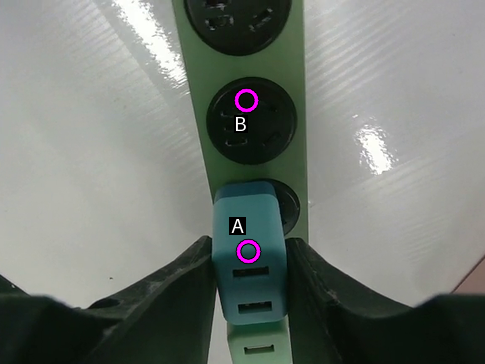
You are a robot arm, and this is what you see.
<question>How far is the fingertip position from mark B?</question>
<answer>6.1 centimeters</answer>
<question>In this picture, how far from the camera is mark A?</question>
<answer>11.6 centimeters</answer>
